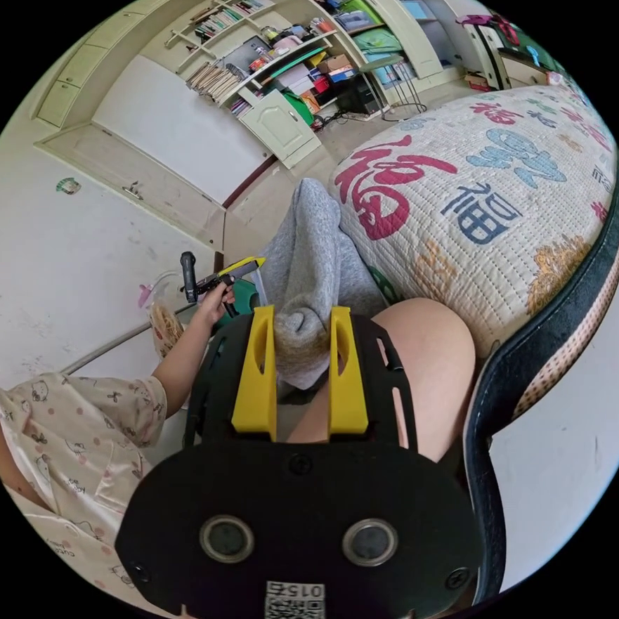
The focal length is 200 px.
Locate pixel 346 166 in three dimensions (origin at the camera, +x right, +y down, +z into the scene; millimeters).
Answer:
(64, -246, 289)

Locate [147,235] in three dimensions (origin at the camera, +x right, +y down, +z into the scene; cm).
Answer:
(-121.4, -56.1, 114.2)

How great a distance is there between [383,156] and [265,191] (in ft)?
6.306

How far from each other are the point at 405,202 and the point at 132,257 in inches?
59.48

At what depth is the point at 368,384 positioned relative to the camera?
7.2cm

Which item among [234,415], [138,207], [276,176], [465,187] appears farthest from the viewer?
[276,176]

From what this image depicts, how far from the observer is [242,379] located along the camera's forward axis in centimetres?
7.4

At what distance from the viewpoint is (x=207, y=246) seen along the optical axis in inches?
66.53

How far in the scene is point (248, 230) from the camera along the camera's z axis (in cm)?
170.3

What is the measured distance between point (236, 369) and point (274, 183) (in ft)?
7.059

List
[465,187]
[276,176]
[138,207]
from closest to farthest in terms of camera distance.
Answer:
[465,187], [138,207], [276,176]

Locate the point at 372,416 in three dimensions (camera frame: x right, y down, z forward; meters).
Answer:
(0.022, 0.037, 0.061)

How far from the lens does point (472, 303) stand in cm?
14.7

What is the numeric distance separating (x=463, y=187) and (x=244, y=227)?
1898 millimetres

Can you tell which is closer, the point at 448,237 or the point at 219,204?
the point at 448,237

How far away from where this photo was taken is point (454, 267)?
158 mm

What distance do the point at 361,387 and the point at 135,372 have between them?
3.674 feet

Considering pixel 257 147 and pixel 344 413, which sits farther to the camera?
pixel 257 147

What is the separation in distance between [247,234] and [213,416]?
1.855 meters

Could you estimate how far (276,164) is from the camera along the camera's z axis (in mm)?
1921

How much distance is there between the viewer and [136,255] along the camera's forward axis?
39.64 inches

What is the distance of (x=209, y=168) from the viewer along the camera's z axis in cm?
181.3
